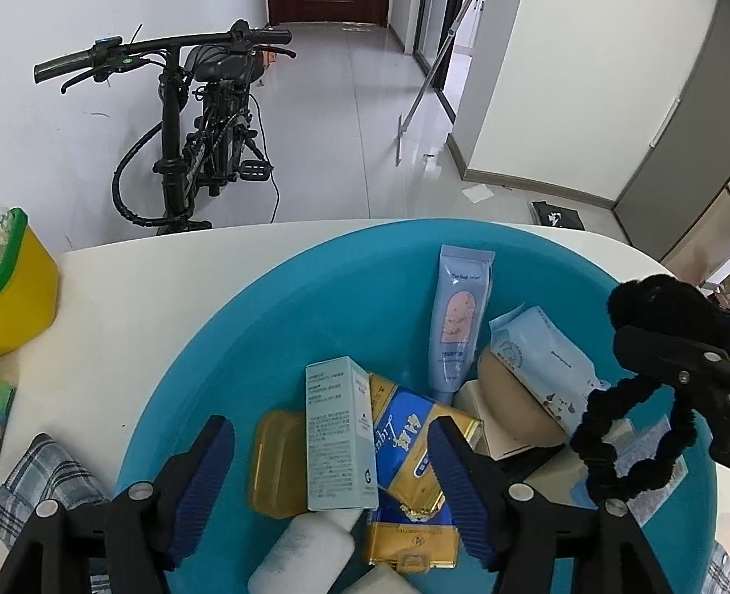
**Question:** What distance is the gold-and-blue pack seen at (418, 458) from the camera at?
**Answer:** Maybe 17 cm.

**Question:** Looking from the camera, how much further away is the pale blue tube seen at (461, 327) than the point at (586, 378)?
**Answer:** Looks like 4 cm.

**Question:** Would you say the white soap case seen at (303, 567) is behind the white table seen at (115, 309), depth-wise, from the camera's view? (yes/no)
**Answer:** no

**Question:** I'd like to know which is nearer the camera: the point at (605, 224) or the wipes pack seen at (546, 361).
**Answer:** The nearer one is the wipes pack seen at (546, 361).

**Question:** How far back from the lens is the plaid cloth seen at (46, 475)?
**Answer:** That's 14 cm.

